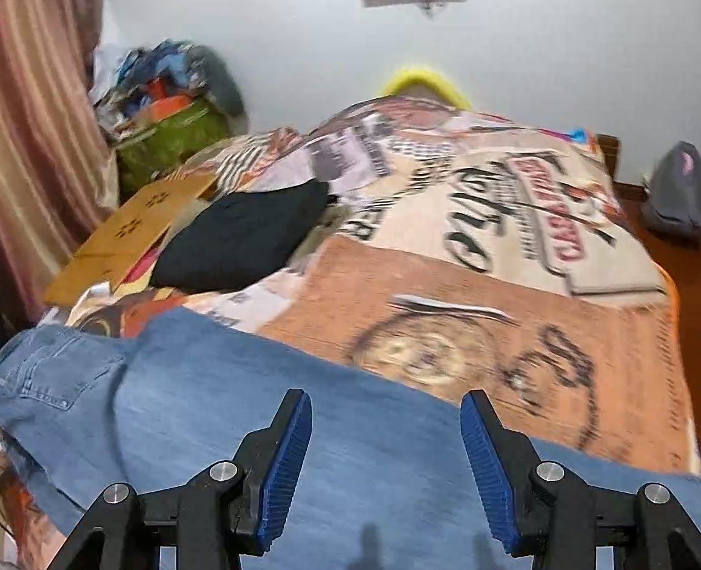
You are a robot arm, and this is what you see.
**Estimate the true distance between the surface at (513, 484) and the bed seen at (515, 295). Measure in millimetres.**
Just about 332mm.

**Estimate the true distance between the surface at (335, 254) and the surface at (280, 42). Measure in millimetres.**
Just about 1522mm.

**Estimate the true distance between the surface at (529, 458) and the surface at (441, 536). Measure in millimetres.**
Just about 127mm.

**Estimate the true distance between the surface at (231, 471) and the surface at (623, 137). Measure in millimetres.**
Just about 1787mm.

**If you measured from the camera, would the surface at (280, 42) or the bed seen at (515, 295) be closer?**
I'd say the bed seen at (515, 295).

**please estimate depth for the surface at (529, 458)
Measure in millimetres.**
I'd estimate 74mm.

